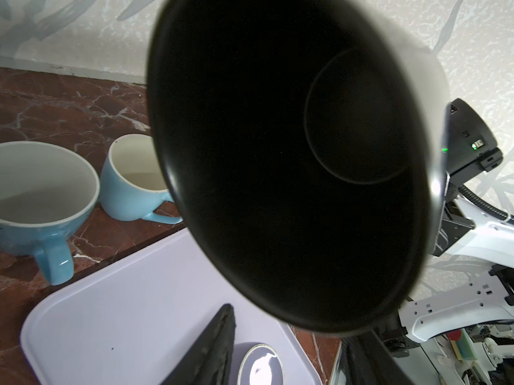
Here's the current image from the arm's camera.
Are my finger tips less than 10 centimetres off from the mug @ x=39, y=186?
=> no
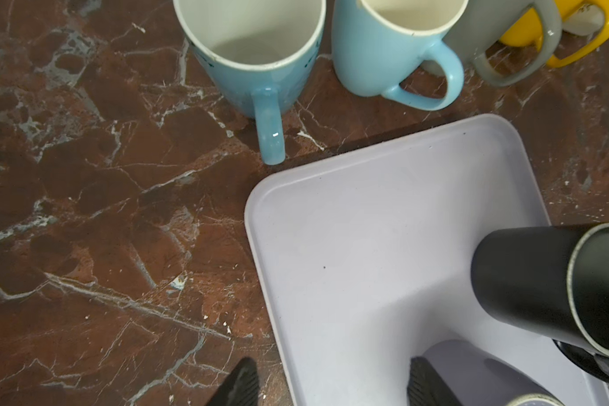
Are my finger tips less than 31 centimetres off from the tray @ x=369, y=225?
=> yes
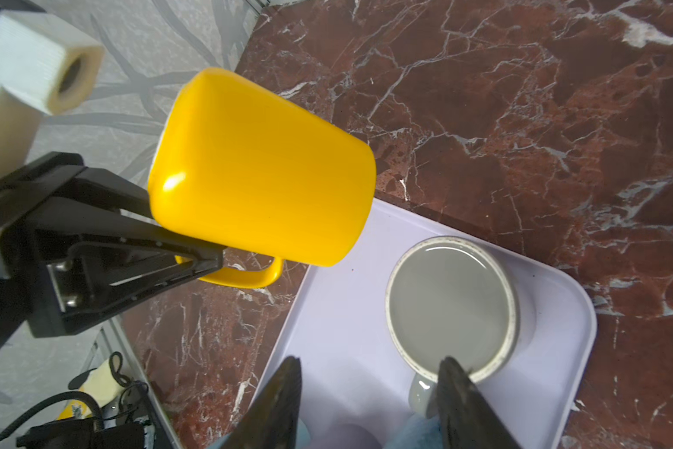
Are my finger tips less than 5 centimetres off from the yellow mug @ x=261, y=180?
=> no
